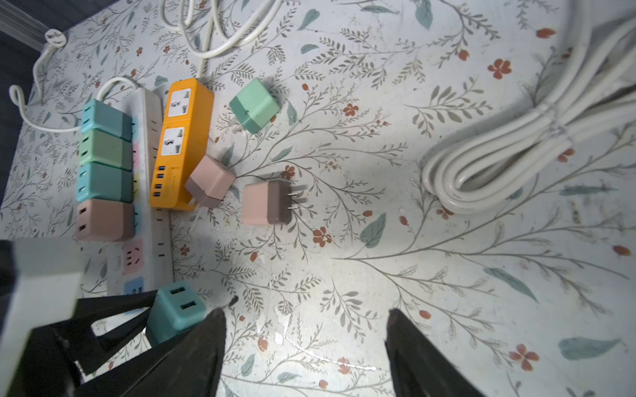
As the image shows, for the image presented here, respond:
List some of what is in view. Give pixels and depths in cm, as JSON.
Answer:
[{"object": "mint green plug", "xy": [253, 104], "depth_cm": 25.1}, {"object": "white power strip", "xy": [153, 113], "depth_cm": 33.2}]

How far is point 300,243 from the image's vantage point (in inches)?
9.06

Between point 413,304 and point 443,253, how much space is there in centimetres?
4.6

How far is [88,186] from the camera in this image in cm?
25.0

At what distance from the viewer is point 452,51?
210 millimetres

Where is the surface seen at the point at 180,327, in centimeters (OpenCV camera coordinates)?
(-9.7, 9.4, 17.0)

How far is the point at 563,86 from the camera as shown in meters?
0.155

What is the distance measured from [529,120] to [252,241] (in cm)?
25.8

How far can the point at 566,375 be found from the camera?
5.79 inches

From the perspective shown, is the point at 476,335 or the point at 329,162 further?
the point at 329,162

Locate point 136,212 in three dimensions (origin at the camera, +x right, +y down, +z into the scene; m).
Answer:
(-0.217, 0.020, 0.283)

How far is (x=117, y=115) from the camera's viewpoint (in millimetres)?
304

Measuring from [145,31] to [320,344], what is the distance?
0.552 m

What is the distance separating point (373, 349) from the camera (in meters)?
0.189

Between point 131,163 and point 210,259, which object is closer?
point 210,259

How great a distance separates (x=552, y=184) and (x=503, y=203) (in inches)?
1.30

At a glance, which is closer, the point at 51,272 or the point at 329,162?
the point at 51,272

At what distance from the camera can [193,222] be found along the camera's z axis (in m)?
0.287
